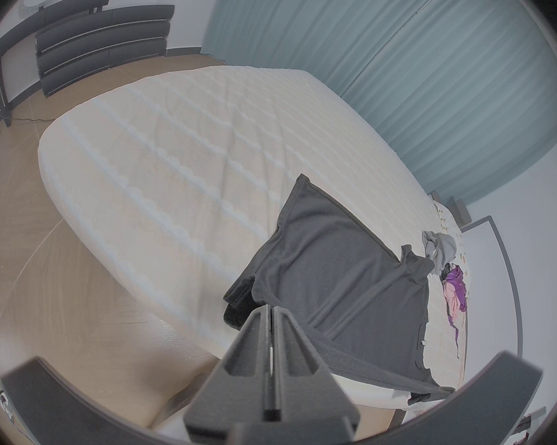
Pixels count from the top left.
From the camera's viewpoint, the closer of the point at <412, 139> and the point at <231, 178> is the point at <231, 178>.
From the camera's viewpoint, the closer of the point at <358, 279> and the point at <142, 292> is the point at <142, 292>.
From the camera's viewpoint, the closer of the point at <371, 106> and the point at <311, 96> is the point at <311, 96>.
